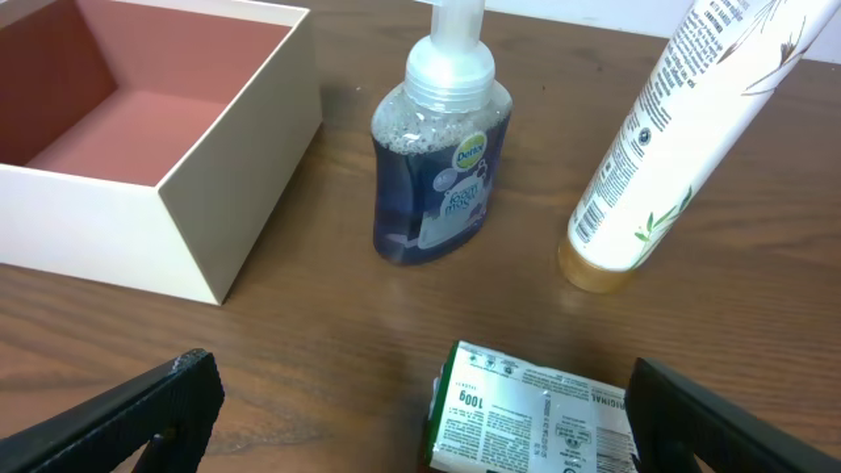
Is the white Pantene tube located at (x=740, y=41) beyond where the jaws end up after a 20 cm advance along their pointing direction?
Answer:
no
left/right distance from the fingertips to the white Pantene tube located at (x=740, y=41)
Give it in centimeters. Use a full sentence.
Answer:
The TCP must translate sideways to align with the white Pantene tube located at (x=740, y=41), by 11.3 cm right.
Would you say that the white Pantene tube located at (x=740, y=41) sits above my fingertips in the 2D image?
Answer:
Yes.
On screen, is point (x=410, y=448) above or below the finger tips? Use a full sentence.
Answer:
Point (x=410, y=448) appears below the finger tips in the picture.
